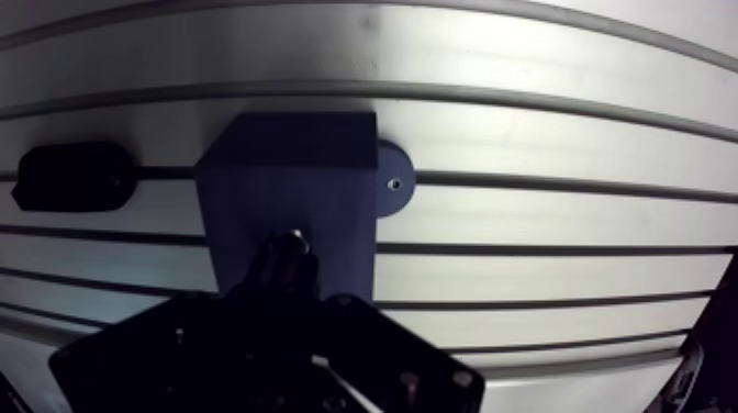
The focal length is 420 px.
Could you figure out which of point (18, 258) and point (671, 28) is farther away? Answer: Point (18, 258).
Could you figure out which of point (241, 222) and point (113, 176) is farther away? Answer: Point (113, 176).
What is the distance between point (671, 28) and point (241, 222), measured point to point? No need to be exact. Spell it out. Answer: Twenty-six centimetres.
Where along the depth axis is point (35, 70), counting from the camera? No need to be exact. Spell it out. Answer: Twenty centimetres.
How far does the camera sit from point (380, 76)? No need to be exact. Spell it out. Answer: Twenty-one centimetres.
